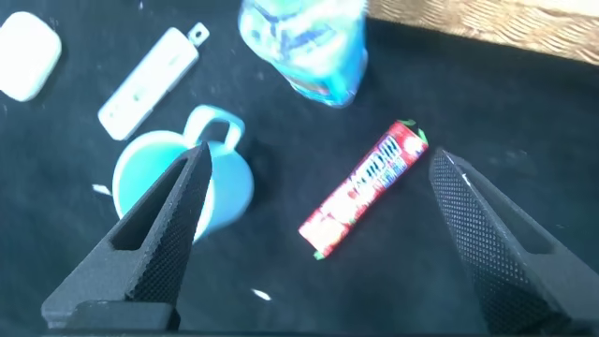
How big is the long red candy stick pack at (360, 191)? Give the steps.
Real size ≈ 12.5 cm
Opposite edges: (312, 244), (413, 133)
Size in pixels = √((413 - 312)² + (244 - 133)²) = 150 px
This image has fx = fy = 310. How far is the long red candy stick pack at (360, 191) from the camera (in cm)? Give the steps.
Distance = focal length · real size / size in pixels = 310 · 12.5 / 150 = 25.8 cm
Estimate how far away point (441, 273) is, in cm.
25.1
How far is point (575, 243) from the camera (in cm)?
22.8
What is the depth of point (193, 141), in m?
0.206
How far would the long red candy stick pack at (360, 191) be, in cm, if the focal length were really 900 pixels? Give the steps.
Distance = focal length · real size / size in pixels = 900 · 12.5 / 150 = 75.0 cm
